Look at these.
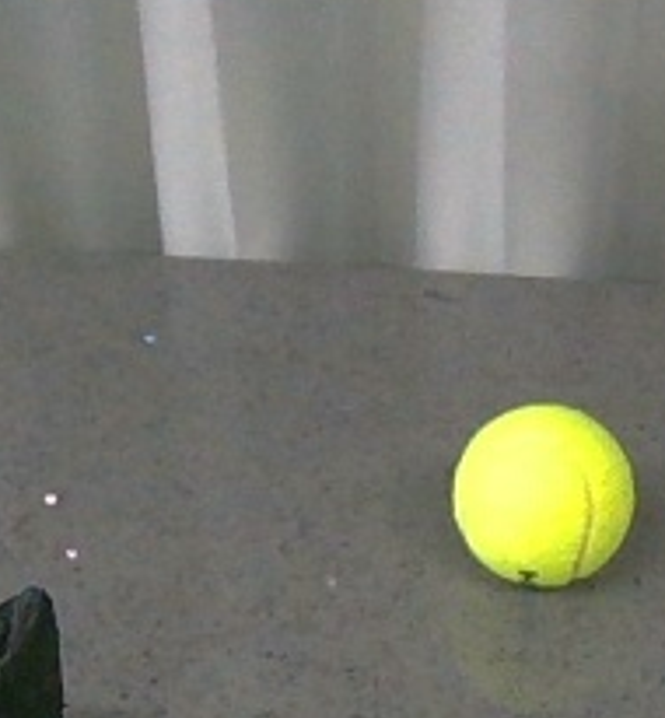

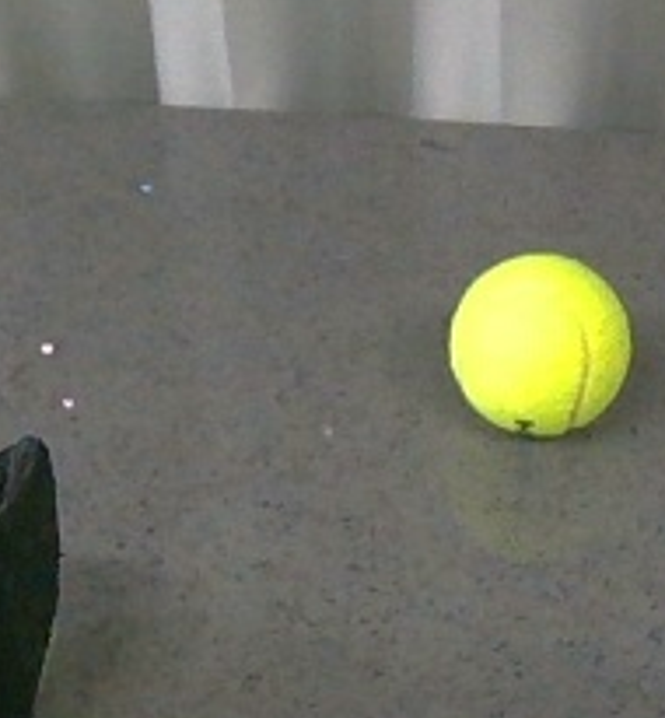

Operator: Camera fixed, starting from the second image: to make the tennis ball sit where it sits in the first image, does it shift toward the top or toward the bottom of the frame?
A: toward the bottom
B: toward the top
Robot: A
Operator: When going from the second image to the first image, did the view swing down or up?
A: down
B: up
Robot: B
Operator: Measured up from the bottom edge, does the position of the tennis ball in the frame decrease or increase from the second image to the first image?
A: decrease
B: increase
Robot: A
